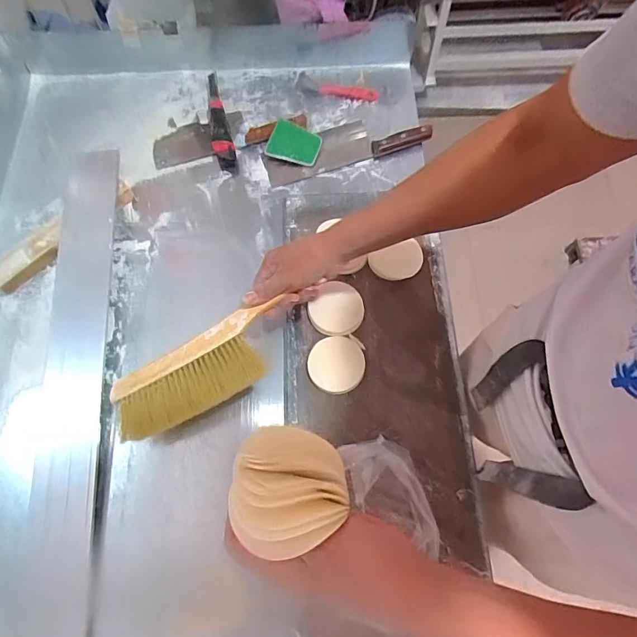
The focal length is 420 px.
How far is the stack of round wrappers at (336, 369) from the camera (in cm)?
64.3
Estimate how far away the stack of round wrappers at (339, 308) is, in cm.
66.9
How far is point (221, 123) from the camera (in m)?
0.80
